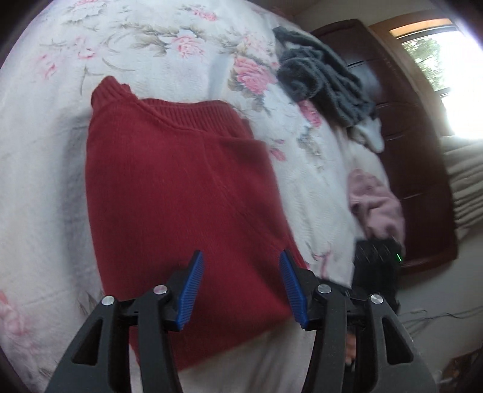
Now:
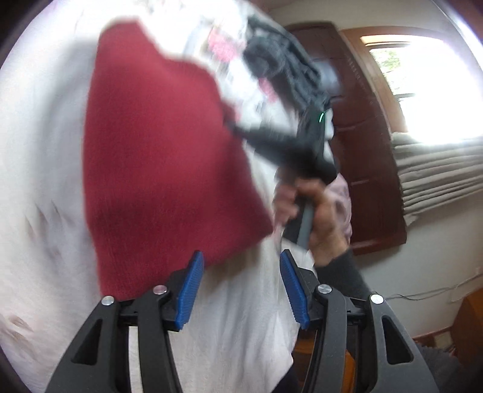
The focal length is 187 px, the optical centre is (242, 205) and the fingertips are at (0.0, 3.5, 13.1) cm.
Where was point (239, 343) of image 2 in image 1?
[271, 385]
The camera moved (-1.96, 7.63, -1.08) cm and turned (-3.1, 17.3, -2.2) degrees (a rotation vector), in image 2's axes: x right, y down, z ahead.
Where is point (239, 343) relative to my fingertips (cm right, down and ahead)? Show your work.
Same point in image 1: (271, 385)
Lens distortion: too large to triangulate
Estimated depth: about 23.6 cm
Right of the camera: about -0.4 cm
Down from the camera: about 21.8 cm
Offset = (right, down, depth) - fingertips = (-0.4, 21.8, 23.6) - (0.0, 3.5, 13.1) = (-0.4, 18.3, 10.5) cm
Between the fingers? no
